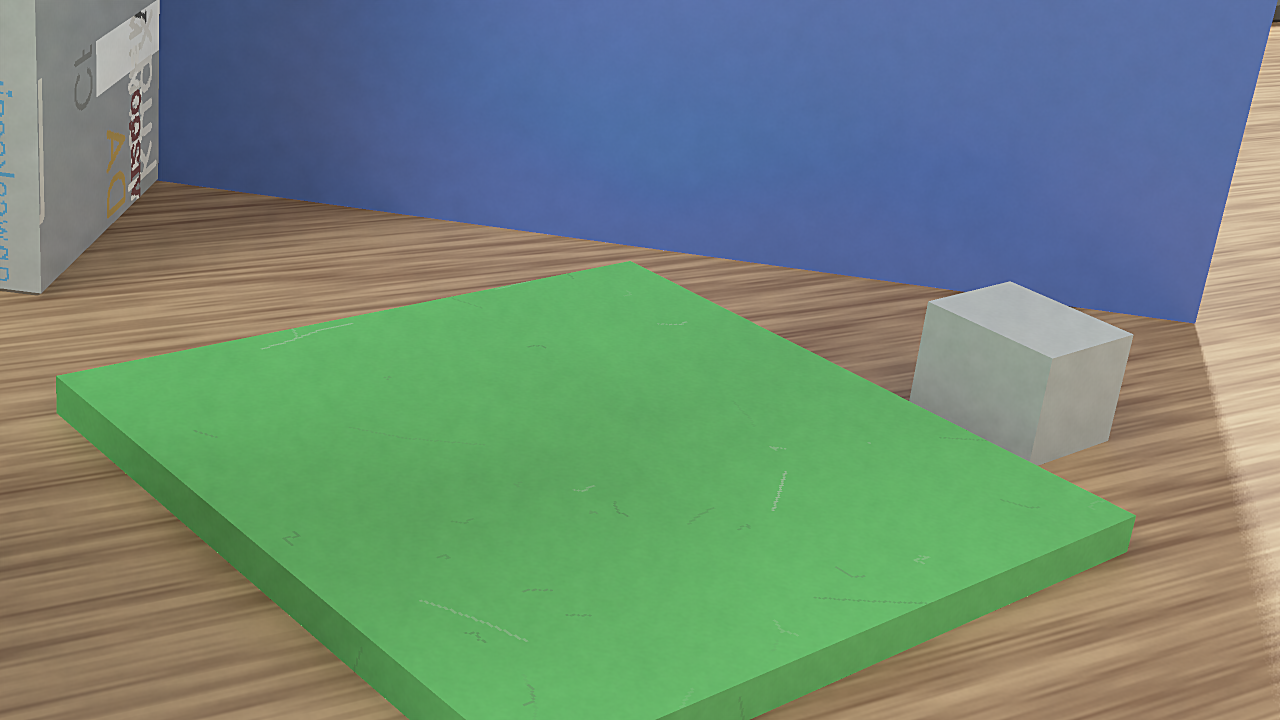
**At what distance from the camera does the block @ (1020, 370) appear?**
Its depth is about 26.3 centimetres.

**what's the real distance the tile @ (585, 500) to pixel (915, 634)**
I get 4.5 centimetres.

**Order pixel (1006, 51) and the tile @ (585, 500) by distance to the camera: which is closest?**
The tile @ (585, 500) is the nearer one.

